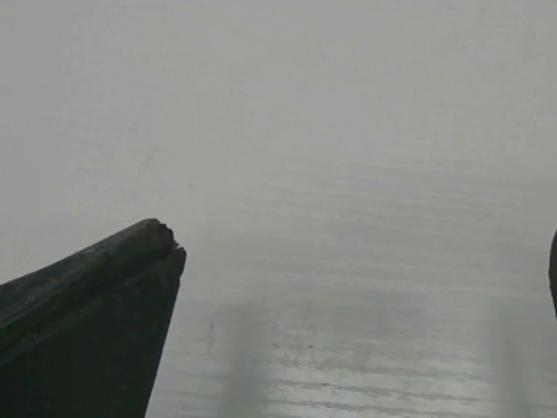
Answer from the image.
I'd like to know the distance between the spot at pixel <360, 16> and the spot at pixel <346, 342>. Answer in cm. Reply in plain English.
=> The real-world distance between the spot at pixel <360, 16> and the spot at pixel <346, 342> is approximately 12.3 centimetres.
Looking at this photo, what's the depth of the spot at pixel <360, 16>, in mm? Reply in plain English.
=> From where the picture was taken, the spot at pixel <360, 16> is about 235 millimetres away.
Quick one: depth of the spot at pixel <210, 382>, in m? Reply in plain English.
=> The distance between the lens and the spot at pixel <210, 382> is 0.190 metres.
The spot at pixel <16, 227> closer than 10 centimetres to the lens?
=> No
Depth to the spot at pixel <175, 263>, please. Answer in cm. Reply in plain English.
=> The distance between the lens and the spot at pixel <175, 263> is 15.3 centimetres.
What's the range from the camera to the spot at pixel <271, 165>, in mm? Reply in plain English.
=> The camera sees the spot at pixel <271, 165> at a depth of 215 millimetres.
